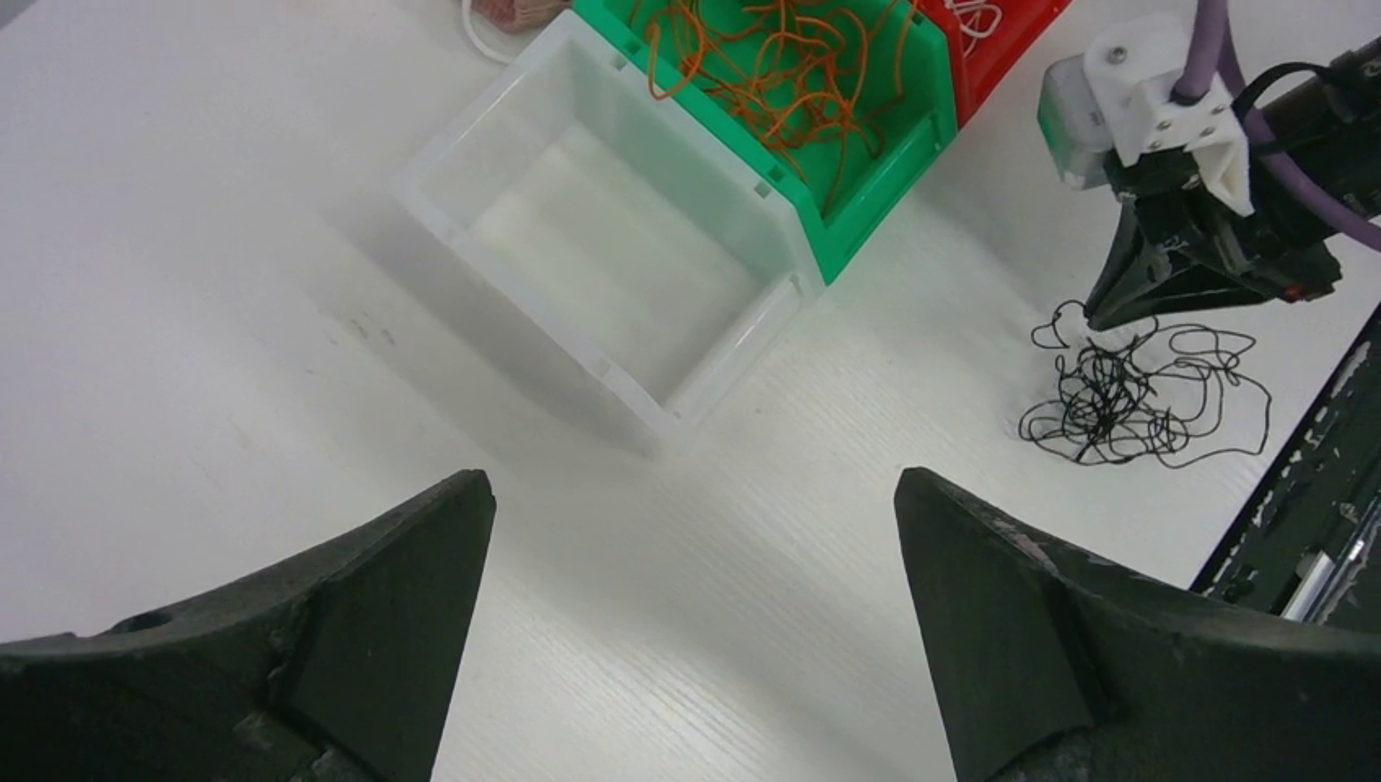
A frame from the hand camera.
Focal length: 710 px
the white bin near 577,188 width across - 11.7 cm
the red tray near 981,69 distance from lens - 38.4 cm
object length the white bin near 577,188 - 17.8 cm
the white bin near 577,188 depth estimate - 39.3 cm
